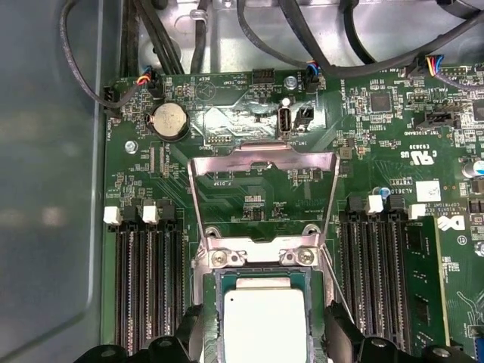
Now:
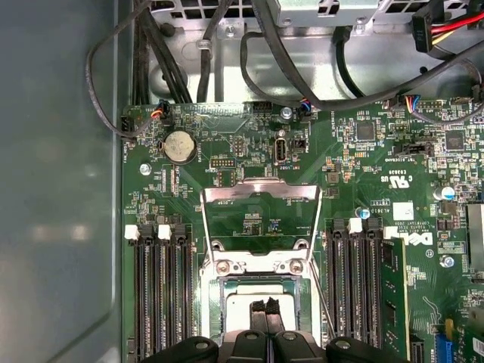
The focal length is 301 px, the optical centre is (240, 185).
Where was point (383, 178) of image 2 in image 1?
[403, 154]
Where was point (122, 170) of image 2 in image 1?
[105, 149]
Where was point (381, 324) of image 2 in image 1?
[410, 325]
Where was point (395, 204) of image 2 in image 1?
[418, 183]
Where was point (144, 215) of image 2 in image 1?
[129, 199]
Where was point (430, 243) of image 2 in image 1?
[462, 227]
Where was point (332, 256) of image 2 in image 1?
[348, 244]
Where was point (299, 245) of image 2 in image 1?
[309, 231]
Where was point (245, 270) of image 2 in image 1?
[245, 261]
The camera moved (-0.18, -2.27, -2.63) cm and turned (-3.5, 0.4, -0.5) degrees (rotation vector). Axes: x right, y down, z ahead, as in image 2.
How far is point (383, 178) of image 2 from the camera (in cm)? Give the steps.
In image 1: (403, 154)
Lens distortion: small
Without the rotation = (403, 154) rotated by (3.5, -0.4, 0.5) degrees = (402, 137)
Shift in y = 137 - 178 = -41 px
Pixels from centre = 137 - 185 = -48 px
Depth = (focal length * move down - pixels from centre * move ahead) / shift = (301 * (-2.27) - (-48) * (-2.63)) / (-41) = (-683.27 - 126.24) / (-41) = -809.51 / (-41) = 19.7 cm
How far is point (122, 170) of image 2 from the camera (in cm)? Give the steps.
In image 1: (105, 149)
Lens distortion: small
Without the rotation = (105, 149) rotated by (3.5, -0.4, 0.5) degrees = (102, 129)
Shift in y = 129 - 170 = -41 px
Pixels from centre = 129 - 185 = -56 px
Depth = (focal length * move down - pixels from centre * move ahead) / shift = (301 * (-2.27) - (-56) * (-2.63)) / (-41) = (-683.27 - 147.28) / (-41) = -830.55 / (-41) = 20.3 cm
